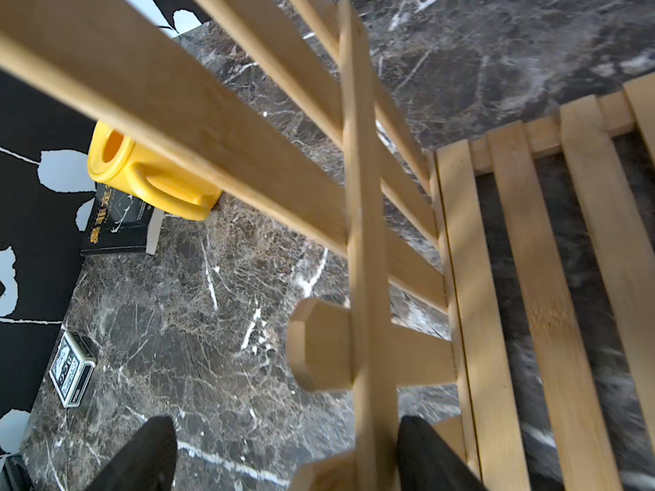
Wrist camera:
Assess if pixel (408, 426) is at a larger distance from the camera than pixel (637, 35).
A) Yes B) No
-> B) No
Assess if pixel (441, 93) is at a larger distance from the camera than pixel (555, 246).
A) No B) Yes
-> B) Yes
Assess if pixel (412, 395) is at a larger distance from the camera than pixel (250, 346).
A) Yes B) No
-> B) No
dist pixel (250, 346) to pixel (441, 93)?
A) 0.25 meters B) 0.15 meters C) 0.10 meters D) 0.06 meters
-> A) 0.25 meters
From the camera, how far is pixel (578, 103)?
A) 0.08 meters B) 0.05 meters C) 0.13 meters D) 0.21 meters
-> D) 0.21 meters
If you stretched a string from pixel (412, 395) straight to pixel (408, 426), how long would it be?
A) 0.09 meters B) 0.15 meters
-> B) 0.15 meters
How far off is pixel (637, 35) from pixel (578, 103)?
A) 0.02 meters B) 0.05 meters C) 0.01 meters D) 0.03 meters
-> B) 0.05 meters
